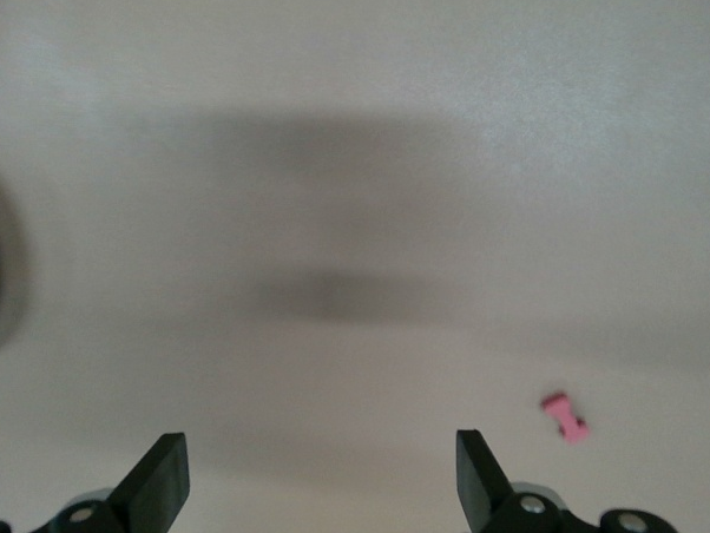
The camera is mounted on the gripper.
(1) Which one is more distant from the lens: point 100,409 or point 337,353?
Solution: point 100,409
(2) Looking at this photo, what's the depth of point 395,168, in millimeters? Leave out the unit.
Solution: 259
(3) In this photo, does point 160,43 lie less than 100 mm from the point the shot was taken from? Return a boolean.
Solution: false
(4) Looking at this photo, what's the depth of point 454,183, in millimeters? Leave out the unit.
Solution: 255
(5) What is the direct line distance between point 100,409 and point 337,353, in millimeters? Leave out the unit.
Solution: 203
